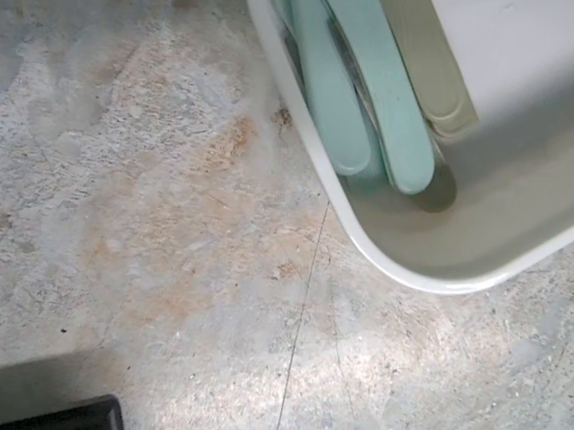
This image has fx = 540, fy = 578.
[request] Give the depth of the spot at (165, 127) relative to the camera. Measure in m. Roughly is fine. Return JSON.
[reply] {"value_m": 0.24}
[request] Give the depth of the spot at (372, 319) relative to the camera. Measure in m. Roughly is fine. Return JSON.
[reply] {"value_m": 0.26}
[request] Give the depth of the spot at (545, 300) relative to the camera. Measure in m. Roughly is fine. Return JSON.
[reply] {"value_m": 0.27}
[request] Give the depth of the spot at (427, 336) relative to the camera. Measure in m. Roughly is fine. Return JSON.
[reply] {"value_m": 0.27}
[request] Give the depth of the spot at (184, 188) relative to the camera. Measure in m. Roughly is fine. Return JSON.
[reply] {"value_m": 0.24}
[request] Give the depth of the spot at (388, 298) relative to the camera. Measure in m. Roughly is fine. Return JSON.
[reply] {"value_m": 0.26}
